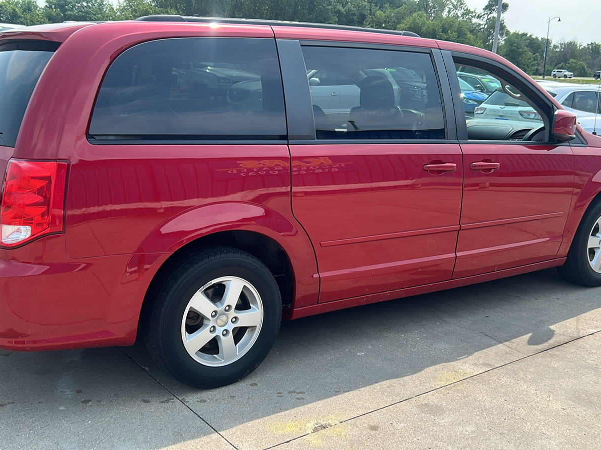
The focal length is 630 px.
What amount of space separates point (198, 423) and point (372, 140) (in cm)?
179

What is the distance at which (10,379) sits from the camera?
318 cm

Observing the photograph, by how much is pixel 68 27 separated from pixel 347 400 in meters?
2.24

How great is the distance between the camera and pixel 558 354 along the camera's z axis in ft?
12.6

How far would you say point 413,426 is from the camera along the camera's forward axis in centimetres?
295

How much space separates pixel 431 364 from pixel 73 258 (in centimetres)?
207

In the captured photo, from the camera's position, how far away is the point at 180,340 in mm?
3002

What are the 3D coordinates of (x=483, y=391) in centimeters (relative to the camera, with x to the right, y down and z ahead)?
(94, 86, 333)

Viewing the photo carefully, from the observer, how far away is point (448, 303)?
4705 millimetres

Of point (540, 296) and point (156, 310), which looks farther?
point (540, 296)

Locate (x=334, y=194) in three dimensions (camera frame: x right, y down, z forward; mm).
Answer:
(180, -162, 3405)

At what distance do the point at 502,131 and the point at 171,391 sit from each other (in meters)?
2.90

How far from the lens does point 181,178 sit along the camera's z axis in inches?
113

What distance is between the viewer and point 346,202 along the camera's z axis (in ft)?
11.4

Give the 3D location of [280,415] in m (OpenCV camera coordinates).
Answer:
(-0.09, 0.90, 2.99)

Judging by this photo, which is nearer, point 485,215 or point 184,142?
point 184,142

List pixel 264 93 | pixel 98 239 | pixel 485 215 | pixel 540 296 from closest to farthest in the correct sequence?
1. pixel 98 239
2. pixel 264 93
3. pixel 485 215
4. pixel 540 296

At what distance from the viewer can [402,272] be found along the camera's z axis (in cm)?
389

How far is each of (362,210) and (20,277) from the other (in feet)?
5.93

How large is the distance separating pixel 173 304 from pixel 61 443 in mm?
750

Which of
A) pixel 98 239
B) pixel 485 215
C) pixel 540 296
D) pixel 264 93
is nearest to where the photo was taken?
pixel 98 239

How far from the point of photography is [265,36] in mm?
3288

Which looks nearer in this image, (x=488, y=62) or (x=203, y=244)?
(x=203, y=244)
